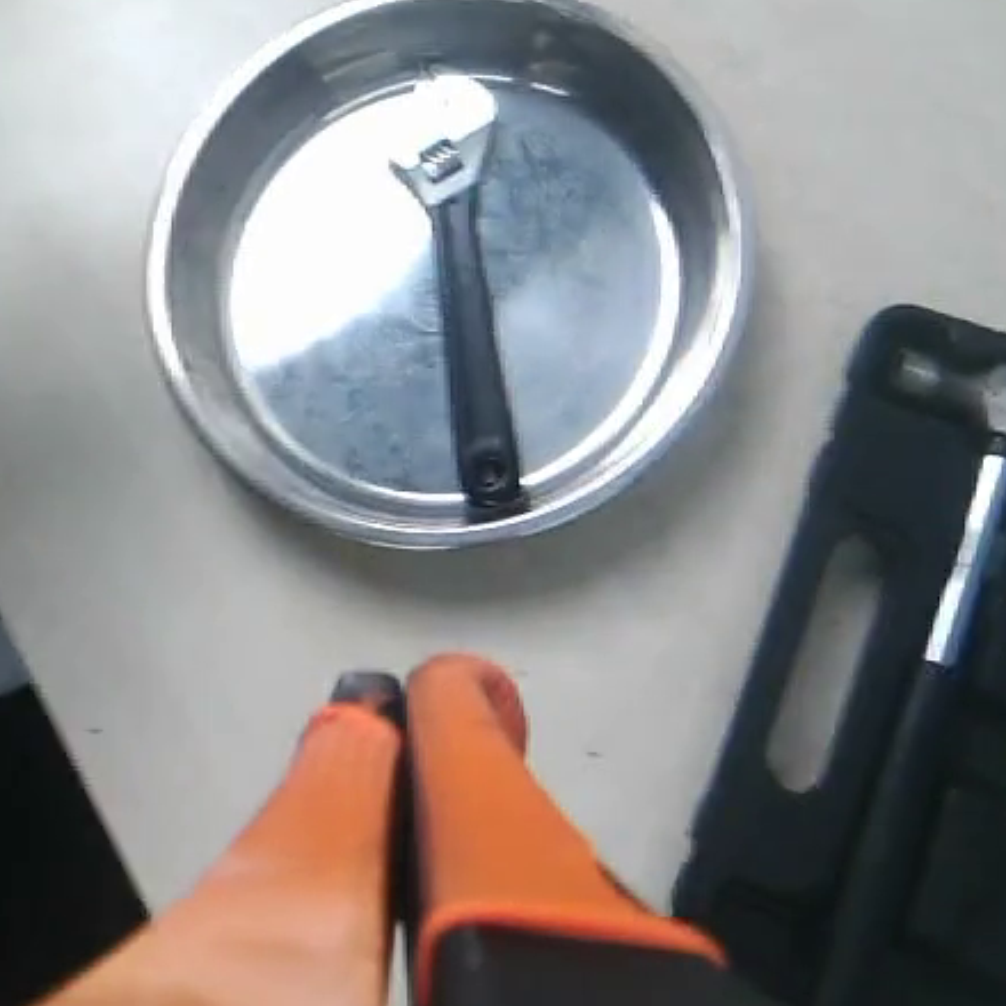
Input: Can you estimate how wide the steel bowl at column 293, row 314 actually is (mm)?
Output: Something like 235mm.
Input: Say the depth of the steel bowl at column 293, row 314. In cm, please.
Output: It's roughly 47.7cm from the lens.
